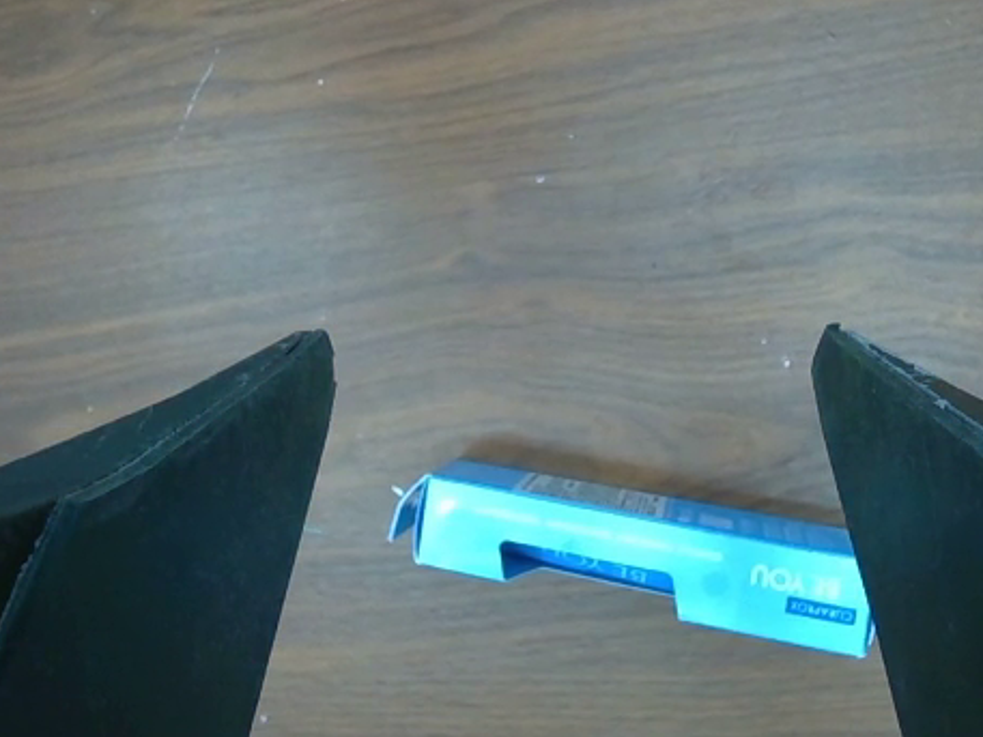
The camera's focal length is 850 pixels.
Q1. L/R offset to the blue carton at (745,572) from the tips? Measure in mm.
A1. Close to 58 mm to the right.

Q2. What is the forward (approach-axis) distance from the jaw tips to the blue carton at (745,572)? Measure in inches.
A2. I'd say 0.6 in.

